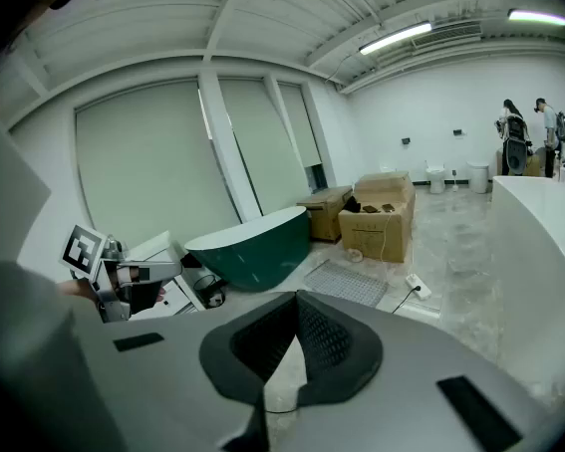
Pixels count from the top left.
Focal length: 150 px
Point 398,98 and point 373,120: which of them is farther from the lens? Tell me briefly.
Point 373,120.

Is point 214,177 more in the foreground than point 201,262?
no

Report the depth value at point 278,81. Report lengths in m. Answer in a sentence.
I'd say 1.85 meters.

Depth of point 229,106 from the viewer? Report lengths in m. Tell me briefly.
Estimated at 1.48 meters.

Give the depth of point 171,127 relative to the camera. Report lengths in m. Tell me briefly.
Estimated at 1.32 meters.

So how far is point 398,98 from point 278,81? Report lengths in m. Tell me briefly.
Straight line: 2.45 meters.

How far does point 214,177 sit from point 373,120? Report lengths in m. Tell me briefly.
Best guess: 3.48 meters.

